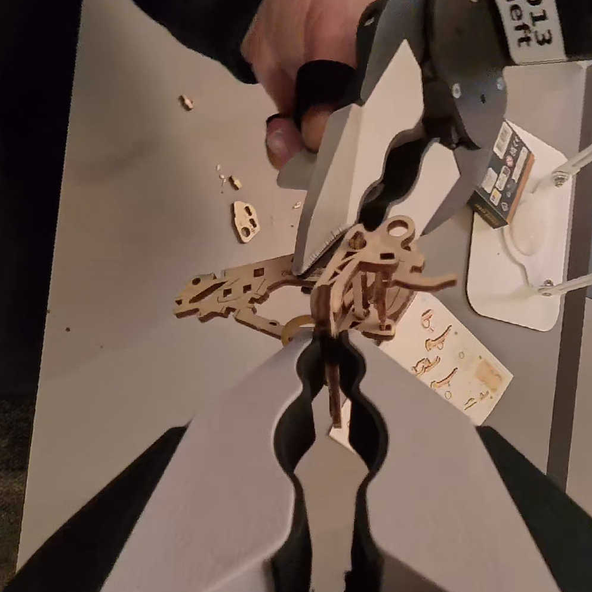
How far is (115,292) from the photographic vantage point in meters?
0.362

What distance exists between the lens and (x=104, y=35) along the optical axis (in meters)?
0.384

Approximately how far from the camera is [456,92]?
0.738 ft

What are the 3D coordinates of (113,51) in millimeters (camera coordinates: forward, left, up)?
(387, 124, 162)

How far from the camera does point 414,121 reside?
0.690ft

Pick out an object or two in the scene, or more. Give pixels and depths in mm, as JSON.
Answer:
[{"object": "wooden model assembly", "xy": [355, 279], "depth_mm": 149}, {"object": "stand", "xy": [518, 283], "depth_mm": 564}, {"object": "flat cut-out wooden sheet", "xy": [232, 298], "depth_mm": 189}, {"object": "printed parts card", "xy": [449, 372], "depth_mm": 483}, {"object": "grey counter", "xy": [145, 304], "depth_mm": 370}]

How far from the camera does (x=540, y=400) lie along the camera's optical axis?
57.1cm

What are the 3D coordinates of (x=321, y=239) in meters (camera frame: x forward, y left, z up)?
(0.182, -0.011, 0.018)

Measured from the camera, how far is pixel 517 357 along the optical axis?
1.826 ft

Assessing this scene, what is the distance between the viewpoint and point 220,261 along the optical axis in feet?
1.318

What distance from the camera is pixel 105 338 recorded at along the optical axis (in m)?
0.354
